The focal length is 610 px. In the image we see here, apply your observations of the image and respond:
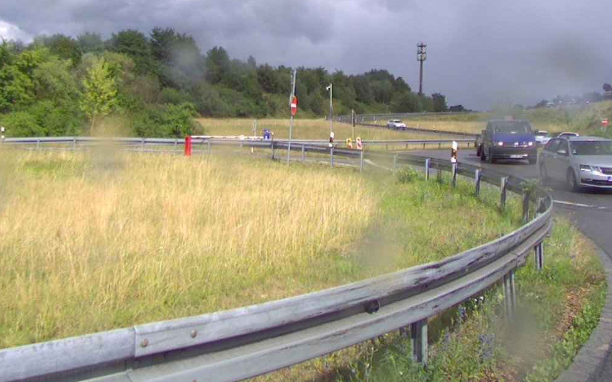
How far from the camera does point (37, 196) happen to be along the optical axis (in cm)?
1727

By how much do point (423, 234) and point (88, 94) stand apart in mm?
42505

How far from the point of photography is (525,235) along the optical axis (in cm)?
561

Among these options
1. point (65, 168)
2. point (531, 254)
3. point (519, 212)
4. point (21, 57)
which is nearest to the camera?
point (531, 254)

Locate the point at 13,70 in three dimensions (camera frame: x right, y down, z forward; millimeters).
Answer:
(-24655, -9702, 48807)

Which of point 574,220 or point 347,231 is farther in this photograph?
point 574,220

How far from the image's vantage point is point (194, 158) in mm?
24517

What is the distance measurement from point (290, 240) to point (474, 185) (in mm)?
8659

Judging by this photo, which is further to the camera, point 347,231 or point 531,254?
point 347,231

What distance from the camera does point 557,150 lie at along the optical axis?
18757 mm

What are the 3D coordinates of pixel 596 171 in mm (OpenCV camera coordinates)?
(7391, -517, 16281)

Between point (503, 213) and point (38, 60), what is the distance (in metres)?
51.1

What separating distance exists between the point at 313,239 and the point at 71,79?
4574 centimetres

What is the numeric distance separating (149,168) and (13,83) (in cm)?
3149

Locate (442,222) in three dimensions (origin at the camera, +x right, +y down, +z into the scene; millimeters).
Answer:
(2428, 528, 11265)

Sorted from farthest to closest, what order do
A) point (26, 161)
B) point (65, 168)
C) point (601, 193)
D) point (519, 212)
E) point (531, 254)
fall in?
point (26, 161) → point (65, 168) → point (601, 193) → point (519, 212) → point (531, 254)

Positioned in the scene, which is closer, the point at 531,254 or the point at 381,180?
the point at 531,254

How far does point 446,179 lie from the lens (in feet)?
55.0

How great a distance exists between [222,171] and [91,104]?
1313 inches

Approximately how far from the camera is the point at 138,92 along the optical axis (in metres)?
55.4

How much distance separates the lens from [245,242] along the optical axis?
28.6ft

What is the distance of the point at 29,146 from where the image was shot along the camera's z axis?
35520mm

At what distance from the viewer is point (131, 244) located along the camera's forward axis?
8467mm
